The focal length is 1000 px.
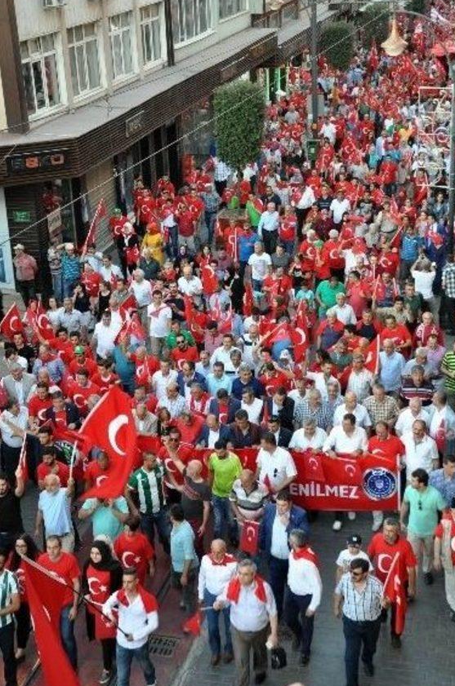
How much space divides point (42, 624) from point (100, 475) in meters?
1.85

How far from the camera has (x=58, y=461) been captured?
430 inches

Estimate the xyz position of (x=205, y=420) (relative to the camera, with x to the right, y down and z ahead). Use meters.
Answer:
(-0.26, 0.91, 11.68)

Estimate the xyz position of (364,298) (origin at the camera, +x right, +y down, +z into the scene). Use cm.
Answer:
(209, -67, 1516)

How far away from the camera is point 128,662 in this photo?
866cm

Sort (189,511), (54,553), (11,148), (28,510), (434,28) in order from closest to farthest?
(54,553) → (189,511) → (28,510) → (11,148) → (434,28)

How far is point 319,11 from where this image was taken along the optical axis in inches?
1949

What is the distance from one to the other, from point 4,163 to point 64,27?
423 centimetres

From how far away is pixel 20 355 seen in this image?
14.5 metres

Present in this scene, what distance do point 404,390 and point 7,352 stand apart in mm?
5242

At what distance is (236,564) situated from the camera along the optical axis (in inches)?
348

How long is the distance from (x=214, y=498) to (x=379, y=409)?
2335 millimetres

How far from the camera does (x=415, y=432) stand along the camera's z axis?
10635 mm

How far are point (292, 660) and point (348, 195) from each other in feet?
42.7

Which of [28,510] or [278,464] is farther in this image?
[28,510]

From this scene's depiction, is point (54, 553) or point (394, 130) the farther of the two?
point (394, 130)

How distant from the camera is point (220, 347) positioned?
13713 millimetres

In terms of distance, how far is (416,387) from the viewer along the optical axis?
12.2 m

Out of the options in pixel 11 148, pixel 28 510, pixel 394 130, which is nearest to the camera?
pixel 28 510

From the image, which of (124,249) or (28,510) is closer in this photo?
(28,510)

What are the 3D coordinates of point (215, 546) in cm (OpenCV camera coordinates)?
(-11, 177, 869)

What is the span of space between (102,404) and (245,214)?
41.2 ft

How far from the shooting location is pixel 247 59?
109 ft
